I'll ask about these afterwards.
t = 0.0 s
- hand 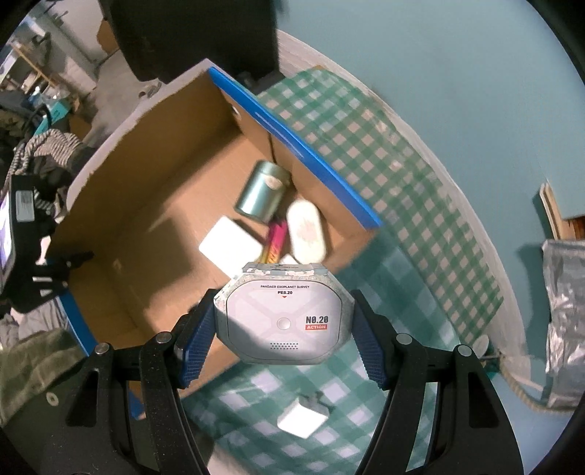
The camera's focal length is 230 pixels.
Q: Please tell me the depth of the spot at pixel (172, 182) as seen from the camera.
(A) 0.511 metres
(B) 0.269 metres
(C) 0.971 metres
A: B
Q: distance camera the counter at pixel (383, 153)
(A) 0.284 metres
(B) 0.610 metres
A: B
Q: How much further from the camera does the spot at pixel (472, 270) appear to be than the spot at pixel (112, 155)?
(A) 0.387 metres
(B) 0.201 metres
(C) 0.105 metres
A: A
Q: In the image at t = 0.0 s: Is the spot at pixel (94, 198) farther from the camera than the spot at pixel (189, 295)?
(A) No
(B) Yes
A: A
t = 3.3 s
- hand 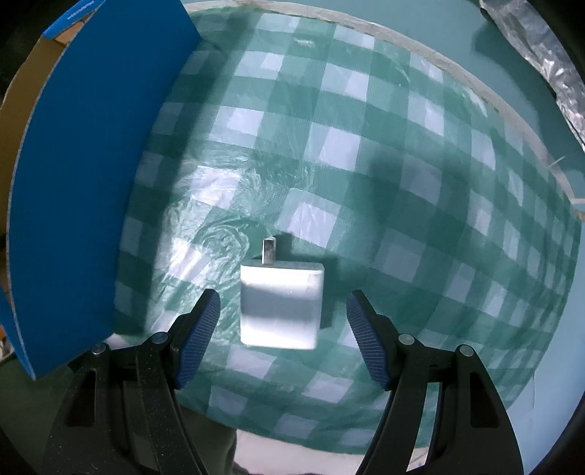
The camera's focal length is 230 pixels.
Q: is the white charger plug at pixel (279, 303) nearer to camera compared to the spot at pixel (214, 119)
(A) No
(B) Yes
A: B
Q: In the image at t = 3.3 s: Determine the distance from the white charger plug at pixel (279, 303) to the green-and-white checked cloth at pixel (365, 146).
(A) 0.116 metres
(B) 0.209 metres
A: A
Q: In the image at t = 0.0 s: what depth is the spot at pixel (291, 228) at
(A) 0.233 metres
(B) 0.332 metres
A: A
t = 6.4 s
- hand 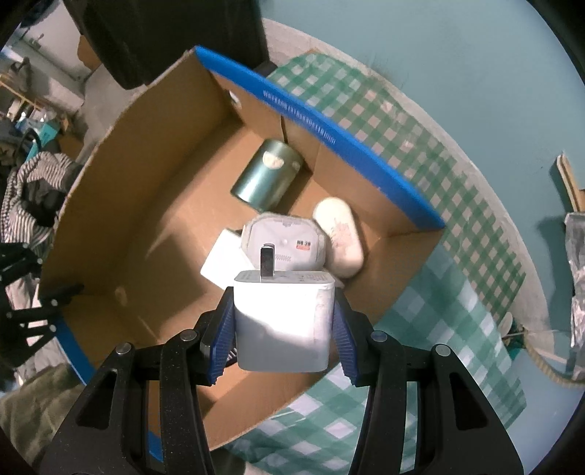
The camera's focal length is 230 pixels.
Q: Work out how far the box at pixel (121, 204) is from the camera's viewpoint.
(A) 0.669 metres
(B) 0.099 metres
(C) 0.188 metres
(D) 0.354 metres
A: C
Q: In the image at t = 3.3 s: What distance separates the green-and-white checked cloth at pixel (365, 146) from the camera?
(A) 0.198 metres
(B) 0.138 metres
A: B
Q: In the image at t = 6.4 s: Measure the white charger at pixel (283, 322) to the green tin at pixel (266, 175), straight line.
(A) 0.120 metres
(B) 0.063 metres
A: A
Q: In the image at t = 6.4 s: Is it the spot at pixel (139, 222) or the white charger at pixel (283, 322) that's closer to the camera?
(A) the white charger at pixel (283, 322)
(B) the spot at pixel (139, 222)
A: A
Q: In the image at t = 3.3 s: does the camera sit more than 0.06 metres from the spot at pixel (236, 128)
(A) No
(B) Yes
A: B
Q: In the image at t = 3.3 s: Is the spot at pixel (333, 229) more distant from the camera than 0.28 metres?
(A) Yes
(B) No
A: B
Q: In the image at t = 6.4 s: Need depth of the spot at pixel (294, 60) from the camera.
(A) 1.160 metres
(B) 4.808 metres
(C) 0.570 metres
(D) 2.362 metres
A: C
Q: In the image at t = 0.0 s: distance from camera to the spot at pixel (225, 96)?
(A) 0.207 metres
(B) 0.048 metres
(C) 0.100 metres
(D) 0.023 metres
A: A
